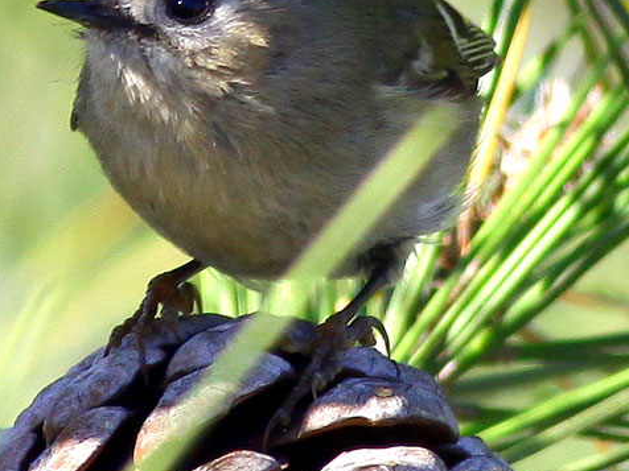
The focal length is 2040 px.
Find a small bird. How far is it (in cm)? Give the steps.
Location: (268, 102)
Edges: (42, 3), (459, 185)
Span in pixels = √((459 − 42)² + (185 − 3)²) = 455 px
True span ≈ 5.6 cm
Distance = focal length × true span ÷ span in pixels = 2040 × 5.6 ÷ 455 = 25.1 cm
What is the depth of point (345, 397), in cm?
17.6
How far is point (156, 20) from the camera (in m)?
0.257
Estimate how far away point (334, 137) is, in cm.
24.6
